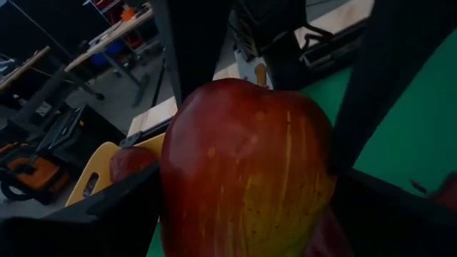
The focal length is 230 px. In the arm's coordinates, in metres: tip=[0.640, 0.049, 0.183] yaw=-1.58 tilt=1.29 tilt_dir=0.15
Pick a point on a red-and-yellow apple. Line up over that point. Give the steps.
Red-and-yellow apple: pixel (245, 171)
Going straight down, the gripper lands at: (251, 170)
Offset right in the image ≈ 0.009 m (as if seen from straight overhead; perspective puts the point's pixel left of the landing spot)
Offset up in the image ≈ -0.025 m
Image right, in the arm's axes = (cos(yaw), sin(yaw)) = (cos(-1.58), sin(-1.58)) = (-0.009, -1.000)
Image up, in the arm's axes = (-sin(yaw), cos(yaw)) = (1.000, -0.009)
Move = offset right · image right + offset up · image up = 0.009 · (-0.009, -1.000) + (-0.025) · (1.000, -0.009) = (-0.025, -0.009) m
New position = tip + move = (0.640, 0.049) + (-0.025, -0.009) = (0.615, 0.040) m
Length of the move = √((-0.025)² + (-0.009)²) = 0.027 m
Lined up before the move (within 0.02 m)? 0.027 ≥ 0.02, so no
